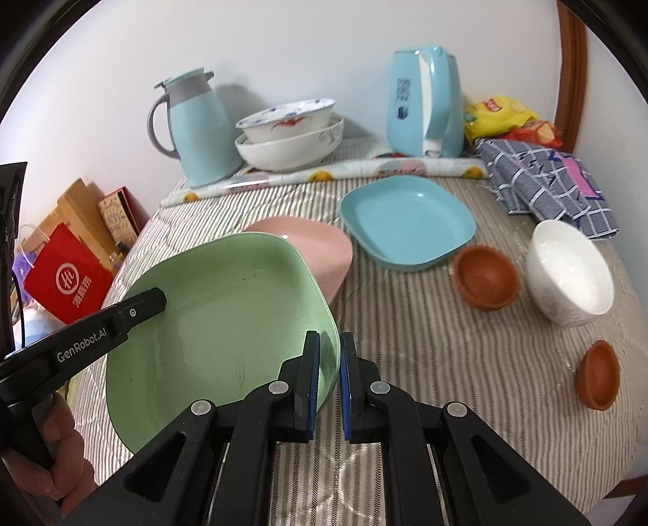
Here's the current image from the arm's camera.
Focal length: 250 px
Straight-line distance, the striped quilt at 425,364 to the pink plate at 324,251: 14.8 cm.
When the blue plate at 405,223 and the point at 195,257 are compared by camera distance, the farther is the blue plate at 405,223.
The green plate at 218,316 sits 16.3 cm from the camera.
